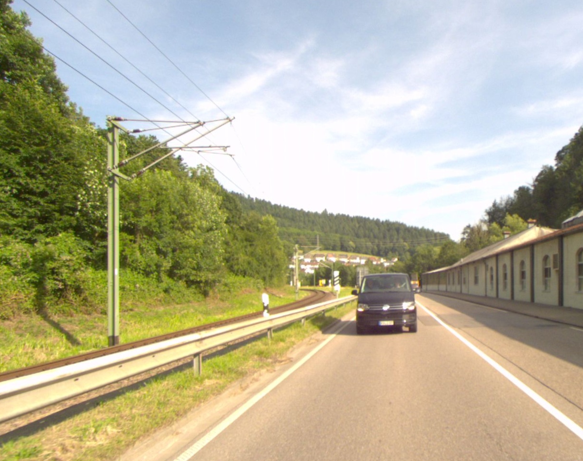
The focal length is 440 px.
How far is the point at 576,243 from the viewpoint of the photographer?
758 inches

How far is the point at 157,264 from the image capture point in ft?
109

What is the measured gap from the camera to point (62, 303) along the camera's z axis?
23734mm

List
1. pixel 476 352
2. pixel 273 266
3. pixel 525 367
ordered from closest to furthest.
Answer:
pixel 525 367, pixel 476 352, pixel 273 266

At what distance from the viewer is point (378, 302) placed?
12552 mm

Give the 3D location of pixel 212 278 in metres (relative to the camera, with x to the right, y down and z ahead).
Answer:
(-5.99, 4.19, 38.77)

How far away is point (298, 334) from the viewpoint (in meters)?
13.0

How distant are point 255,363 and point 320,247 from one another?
185ft

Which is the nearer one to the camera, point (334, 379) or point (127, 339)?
point (334, 379)

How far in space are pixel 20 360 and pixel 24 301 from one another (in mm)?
6501

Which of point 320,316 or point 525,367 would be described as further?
point 320,316

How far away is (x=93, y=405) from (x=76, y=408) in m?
0.24

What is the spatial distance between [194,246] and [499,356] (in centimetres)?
2977

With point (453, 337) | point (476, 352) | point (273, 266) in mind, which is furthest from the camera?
point (273, 266)

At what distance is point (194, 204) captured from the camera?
38.8 m

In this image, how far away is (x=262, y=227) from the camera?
82487 mm

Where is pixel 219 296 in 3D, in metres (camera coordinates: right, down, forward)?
(-5.65, 5.86, 39.80)

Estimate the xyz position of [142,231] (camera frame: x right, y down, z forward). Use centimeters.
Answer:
(-967, 34, 3375)

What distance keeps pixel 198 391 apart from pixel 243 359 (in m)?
3.19

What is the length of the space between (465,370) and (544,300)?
65.6 ft

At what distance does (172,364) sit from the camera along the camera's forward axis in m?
6.21

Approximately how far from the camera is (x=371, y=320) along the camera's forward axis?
12.6m

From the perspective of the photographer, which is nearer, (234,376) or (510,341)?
(234,376)
